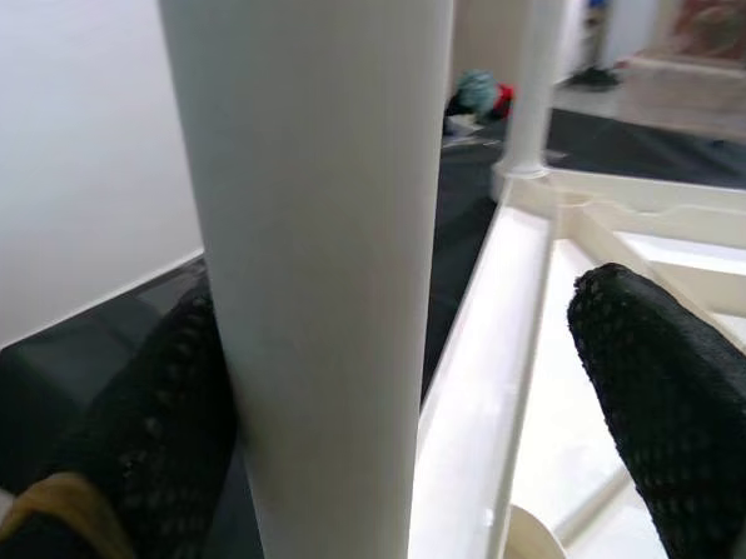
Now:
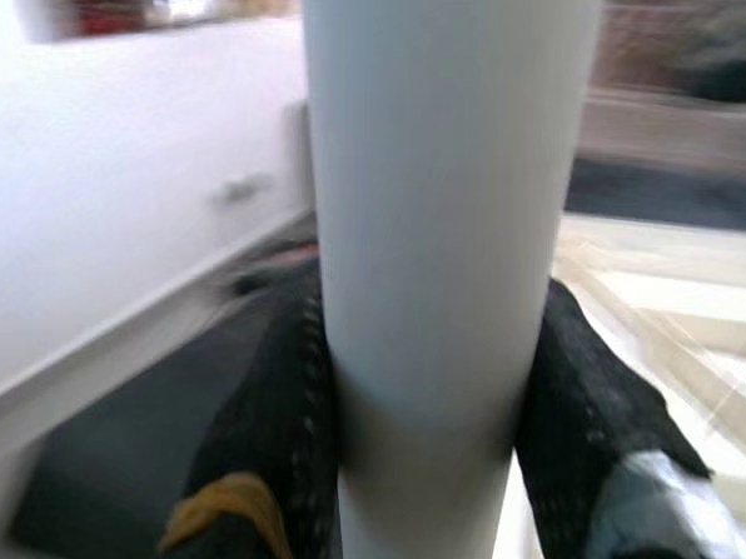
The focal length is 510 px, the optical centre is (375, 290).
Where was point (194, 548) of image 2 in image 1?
on the gripper
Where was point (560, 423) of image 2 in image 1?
on the gripper
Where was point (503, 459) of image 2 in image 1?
on the gripper
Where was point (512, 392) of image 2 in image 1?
on the gripper
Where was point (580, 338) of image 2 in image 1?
on the gripper
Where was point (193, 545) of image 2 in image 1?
on the gripper
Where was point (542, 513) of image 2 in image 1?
on the gripper
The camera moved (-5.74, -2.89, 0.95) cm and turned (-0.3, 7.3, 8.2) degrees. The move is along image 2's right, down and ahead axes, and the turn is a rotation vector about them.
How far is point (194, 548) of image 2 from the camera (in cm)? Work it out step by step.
Same point in image 1: it moves with the camera, so can't triangulate
Estimated depth ≈ 6.0 cm
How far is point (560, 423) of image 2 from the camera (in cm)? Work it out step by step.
Same point in image 1: it moves with the camera, so can't triangulate
Estimated depth ≈ 6.5 cm
